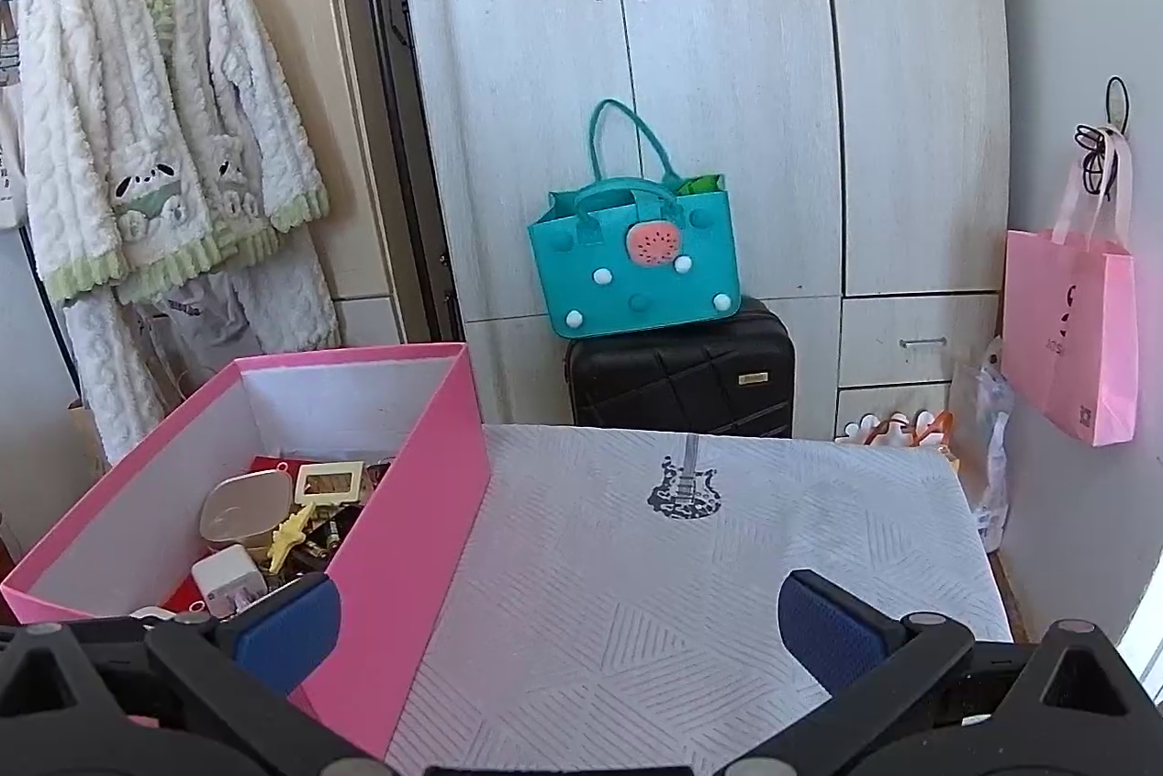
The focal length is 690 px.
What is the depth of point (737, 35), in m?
0.978
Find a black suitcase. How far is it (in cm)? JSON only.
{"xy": [717, 376], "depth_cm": 103.7}
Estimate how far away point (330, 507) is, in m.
0.460
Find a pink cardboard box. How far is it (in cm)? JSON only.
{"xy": [125, 546], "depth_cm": 38.6}
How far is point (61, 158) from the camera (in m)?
0.733
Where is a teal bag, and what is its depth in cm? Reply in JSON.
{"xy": [630, 256], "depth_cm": 100.1}
